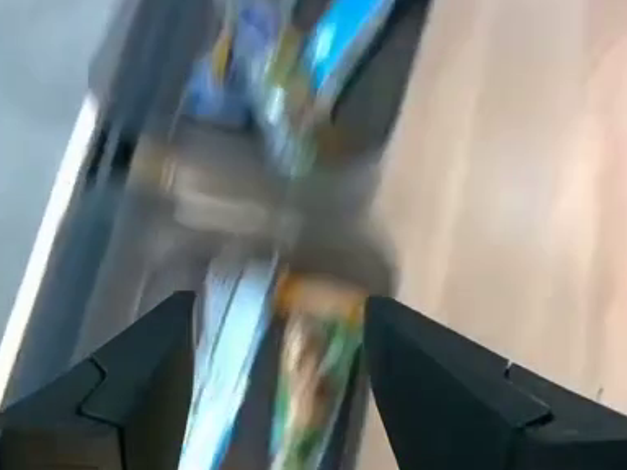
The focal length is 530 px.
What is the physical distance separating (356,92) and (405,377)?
24.0 cm

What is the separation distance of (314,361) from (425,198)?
105 mm

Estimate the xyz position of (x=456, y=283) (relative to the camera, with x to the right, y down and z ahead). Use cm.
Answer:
(7.0, 2.4, 27.7)

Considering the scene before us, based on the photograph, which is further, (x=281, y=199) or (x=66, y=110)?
(x=66, y=110)

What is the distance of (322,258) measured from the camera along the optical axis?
0.935 feet

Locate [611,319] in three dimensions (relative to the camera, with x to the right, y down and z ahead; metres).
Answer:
(0.137, 0.039, 0.266)

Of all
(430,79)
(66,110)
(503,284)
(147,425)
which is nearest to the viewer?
(147,425)

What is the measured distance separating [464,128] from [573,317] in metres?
0.110

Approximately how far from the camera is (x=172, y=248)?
289mm

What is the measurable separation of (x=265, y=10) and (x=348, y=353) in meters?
0.187

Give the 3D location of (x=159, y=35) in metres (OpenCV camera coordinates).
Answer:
(-0.083, -0.107, 0.274)

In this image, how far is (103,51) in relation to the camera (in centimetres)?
24.4

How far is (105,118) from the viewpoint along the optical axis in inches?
9.76

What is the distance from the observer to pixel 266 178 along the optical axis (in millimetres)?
289

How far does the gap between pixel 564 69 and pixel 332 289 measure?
0.565 feet

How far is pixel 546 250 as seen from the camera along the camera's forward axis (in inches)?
10.91

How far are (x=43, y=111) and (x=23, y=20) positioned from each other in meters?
0.333

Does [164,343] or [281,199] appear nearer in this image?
[164,343]

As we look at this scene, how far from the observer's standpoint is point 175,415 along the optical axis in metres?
0.081

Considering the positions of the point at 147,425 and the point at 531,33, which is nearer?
the point at 147,425

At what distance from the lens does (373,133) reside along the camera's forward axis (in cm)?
30.1

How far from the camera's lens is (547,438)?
5.9cm

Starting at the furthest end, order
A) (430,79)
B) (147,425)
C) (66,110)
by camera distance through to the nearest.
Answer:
1. (66,110)
2. (430,79)
3. (147,425)
